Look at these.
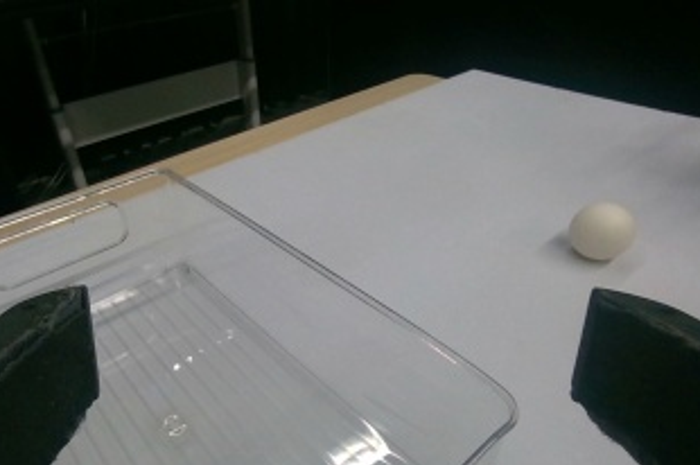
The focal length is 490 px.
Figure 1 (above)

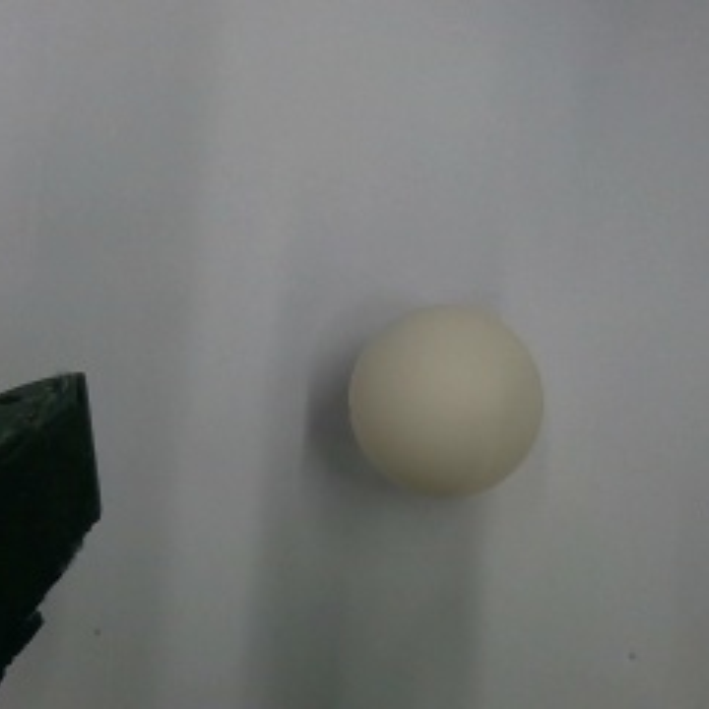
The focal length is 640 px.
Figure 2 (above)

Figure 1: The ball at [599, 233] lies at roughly 33 cm from the camera.
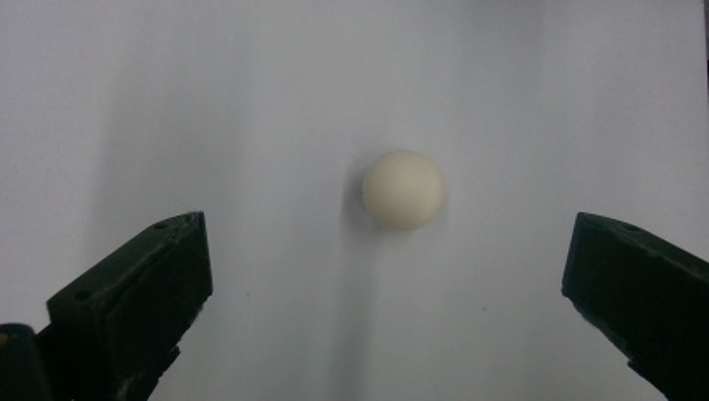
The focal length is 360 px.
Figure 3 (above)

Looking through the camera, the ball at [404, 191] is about 17 cm away.
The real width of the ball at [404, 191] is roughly 4 cm.
